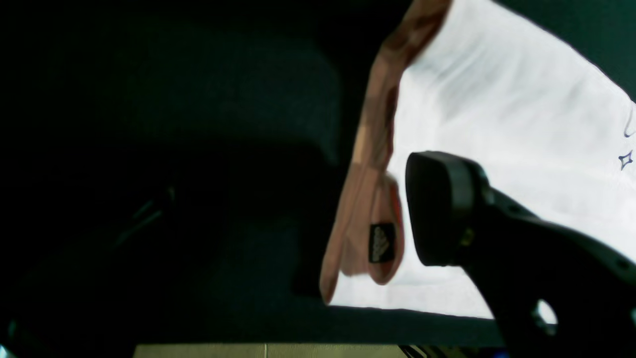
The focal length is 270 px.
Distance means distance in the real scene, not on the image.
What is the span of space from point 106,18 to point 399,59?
0.412 feet

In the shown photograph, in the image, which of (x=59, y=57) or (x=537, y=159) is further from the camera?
(x=537, y=159)

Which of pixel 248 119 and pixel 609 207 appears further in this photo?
pixel 609 207

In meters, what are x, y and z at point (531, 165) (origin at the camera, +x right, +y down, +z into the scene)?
(0.142, -0.011, 0.182)

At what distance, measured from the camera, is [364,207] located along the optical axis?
0.464 ft

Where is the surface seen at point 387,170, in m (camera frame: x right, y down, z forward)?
(0.033, -0.006, 0.137)

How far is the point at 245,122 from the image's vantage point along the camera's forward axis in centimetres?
12.5

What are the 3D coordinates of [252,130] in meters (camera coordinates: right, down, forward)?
(-0.033, -0.024, 0.126)

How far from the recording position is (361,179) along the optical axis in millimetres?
140

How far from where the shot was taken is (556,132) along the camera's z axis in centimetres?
17.9

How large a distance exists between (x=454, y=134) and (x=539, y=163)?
0.254ft

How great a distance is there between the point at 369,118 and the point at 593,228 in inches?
8.29

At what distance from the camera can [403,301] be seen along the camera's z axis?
161mm

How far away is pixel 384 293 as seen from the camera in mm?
155

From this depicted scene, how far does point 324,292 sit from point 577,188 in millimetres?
202

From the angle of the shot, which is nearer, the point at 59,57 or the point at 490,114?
the point at 59,57

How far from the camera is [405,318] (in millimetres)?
166

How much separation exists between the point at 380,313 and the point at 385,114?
11.5 cm

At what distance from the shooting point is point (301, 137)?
133 mm

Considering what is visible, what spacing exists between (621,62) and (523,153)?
0.121 metres

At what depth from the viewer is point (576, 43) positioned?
0.610 feet
